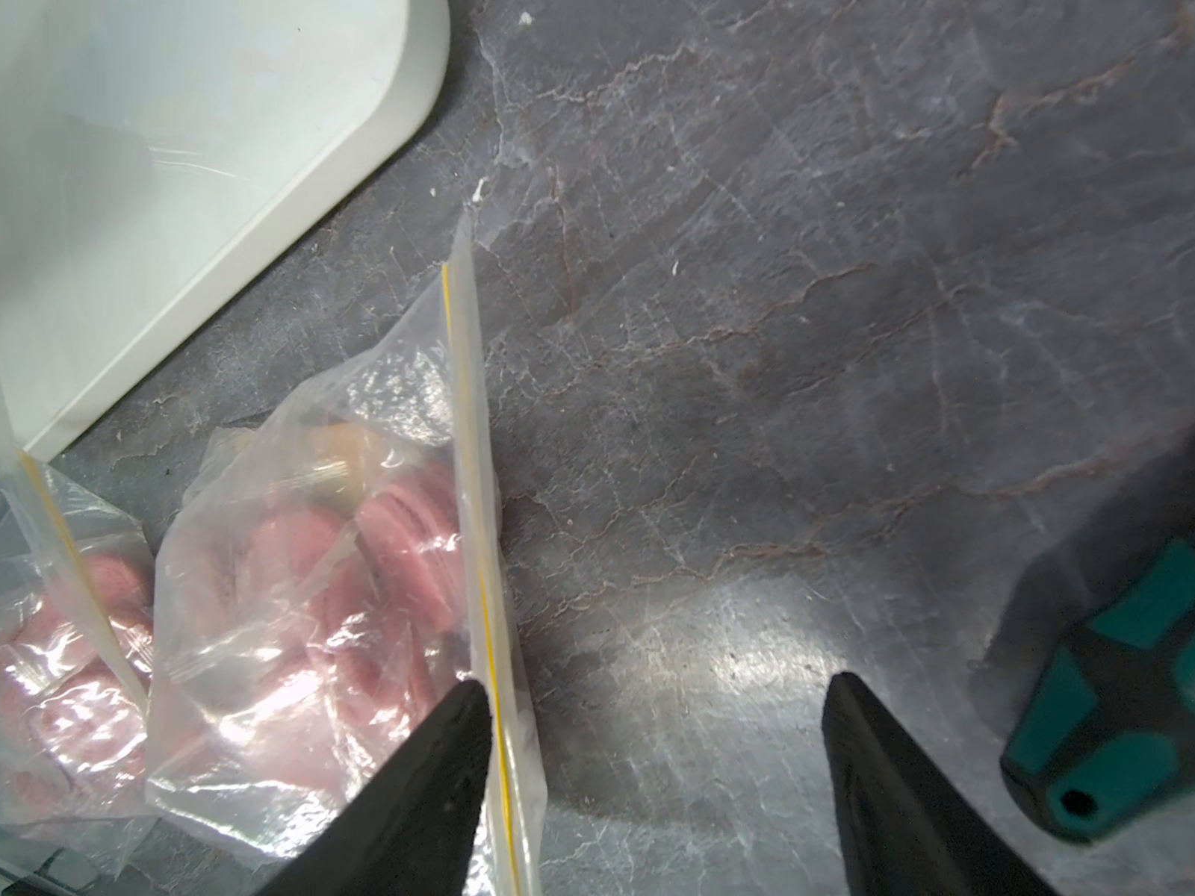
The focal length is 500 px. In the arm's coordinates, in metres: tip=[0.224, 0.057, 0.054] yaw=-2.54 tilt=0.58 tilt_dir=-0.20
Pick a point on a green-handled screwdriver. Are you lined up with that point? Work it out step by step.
Green-handled screwdriver: pixel (1163, 679)
Spot straight below the gripper: (724, 622)
Error right in the image ≈ 0.080 m
Error up in the image ≈ 0.014 m (as if seen from straight overhead; perspective puts the point's pixel below the landing spot)
Image right, in the arm's axes = (cos(yaw), sin(yaw)) = (cos(-2.54), sin(-2.54)) = (-0.824, -0.566)
Image up, in the arm's axes = (-sin(yaw), cos(yaw)) = (0.566, -0.824)
Move = error right · image right + error up · image up = 0.080 · (-0.824, -0.566) + 0.014 · (0.566, -0.824) = (-0.058, -0.057) m
Target = tip + move = (0.224, 0.057) + (-0.058, -0.057) = (0.166, 0.000) m
Distance to move = √((-0.058)² + (-0.057)²) = 0.081 m
Lined up (within 0.02 m)? 0.081 ≥ 0.02, so no
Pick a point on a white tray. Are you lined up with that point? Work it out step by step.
White tray: pixel (157, 135)
Spot straight below the gripper: (724, 622)
Error right in the image ≈ -0.267 m
Error up in the image ≈ 0.168 m
Image right, in the arm's axes = (cos(yaw), sin(yaw)) = (cos(-2.54), sin(-2.54)) = (-0.824, -0.566)
Image up, in the arm's axes = (-sin(yaw), cos(yaw)) = (0.566, -0.824)
Move = error right · image right + error up · image up = -0.267 · (-0.824, -0.566) + 0.168 · (0.566, -0.824) = (0.315, 0.013) m
Target = tip + move = (0.224, 0.057) + (0.315, 0.013) = (0.539, 0.070) m
Distance to move = √(0.315² + 0.013²) = 0.315 m
Lined up (within 0.02 m)? 0.315 ≥ 0.02, so no
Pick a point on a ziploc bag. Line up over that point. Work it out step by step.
Ziploc bag: pixel (331, 602)
Spot straight below the gripper: (724, 622)
Error right in the image ≈ -0.109 m
Error up in the image ≈ 0.001 m
Image right, in the arm's axes = (cos(yaw), sin(yaw)) = (cos(-2.54), sin(-2.54)) = (-0.824, -0.566)
Image up, in the arm's axes = (-sin(yaw), cos(yaw)) = (0.566, -0.824)
Move = error right · image right + error up · image up = -0.109 · (-0.824, -0.566) + 0.001 · (0.566, -0.824) = (0.090, 0.061) m
Target = tip + move = (0.224, 0.057) + (0.090, 0.061) = (0.314, 0.118) m
Distance to move = √(0.090² + 0.061²) = 0.109 m
Lined up before the move (within 0.02 m)? 0.109 ≥ 0.02, so no
